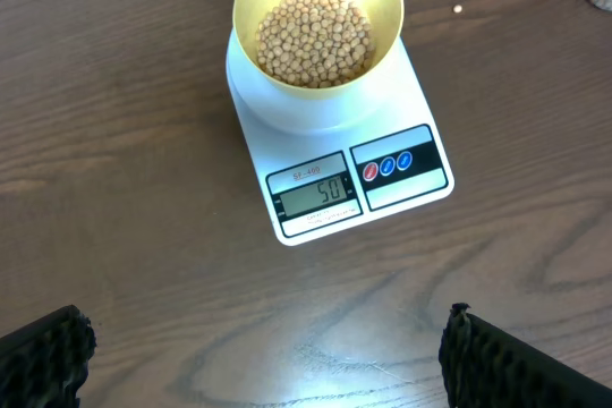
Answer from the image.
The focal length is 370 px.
I'm teleoperating. How do I nudge the gripper in its own frame to get to the pale yellow bowl at 246,27? A rough figure will do. Write numbers in words.
Eighteen millimetres left, seventy millimetres up, two hundred thirty-seven millimetres forward.

side-to-side offset of the scale at 349,154 from fingertips
A rough figure will do. Write numbers in words.
Sixty-six millimetres right.

What's the approach-axis offset to the display at 321,193 from the fingertips? A rough figure will do. Write numbers in words.
Two hundred seven millimetres.

